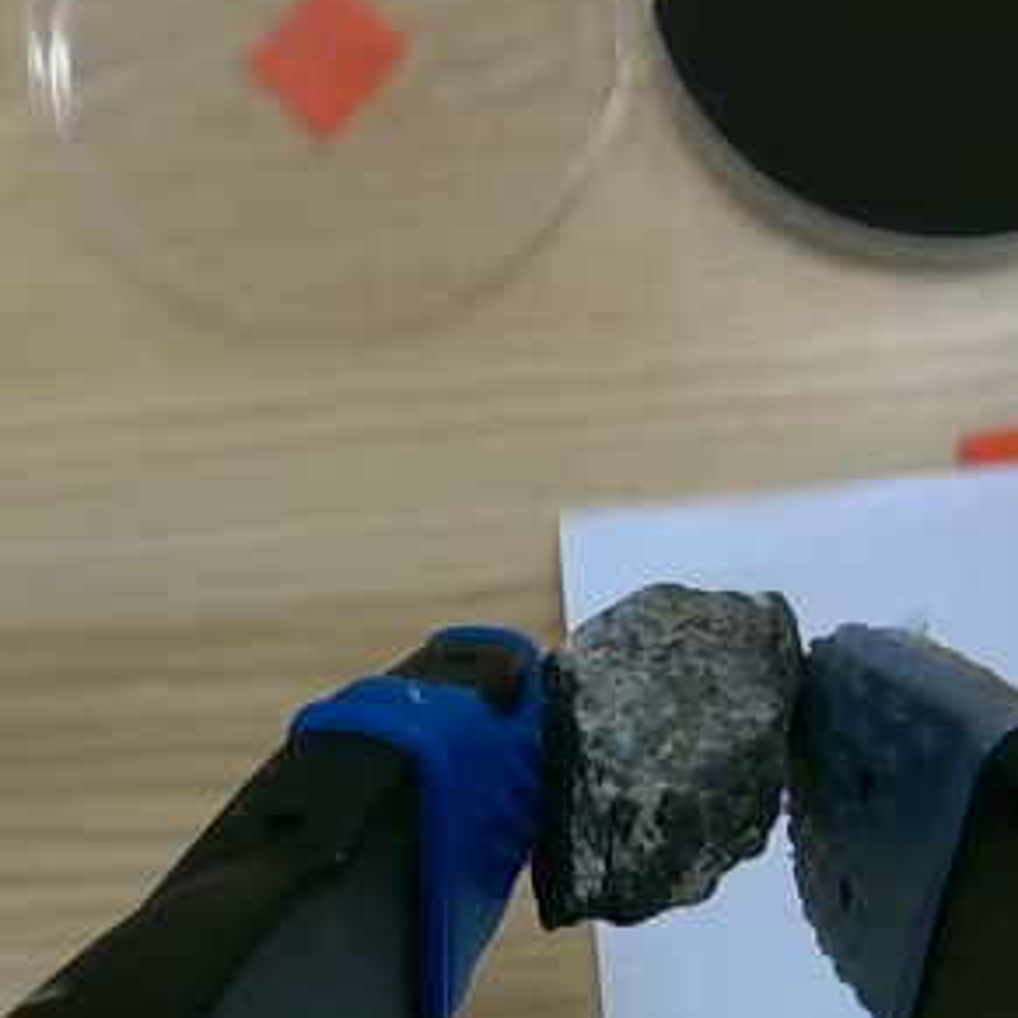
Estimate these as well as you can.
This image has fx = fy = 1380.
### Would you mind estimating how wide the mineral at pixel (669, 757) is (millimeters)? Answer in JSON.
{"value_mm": 22}

